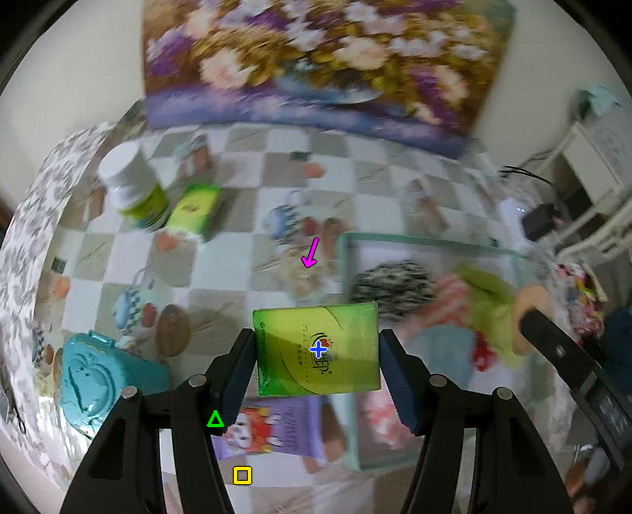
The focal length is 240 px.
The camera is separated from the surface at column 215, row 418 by 6.2 cm.
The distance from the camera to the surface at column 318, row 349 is 11.4 cm.
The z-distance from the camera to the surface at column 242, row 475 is 16.1 cm.
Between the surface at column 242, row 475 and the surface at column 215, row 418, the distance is 18.0 cm.
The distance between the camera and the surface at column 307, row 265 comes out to 25.5 cm.
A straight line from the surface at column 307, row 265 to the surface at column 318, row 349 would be 14.8 cm long.
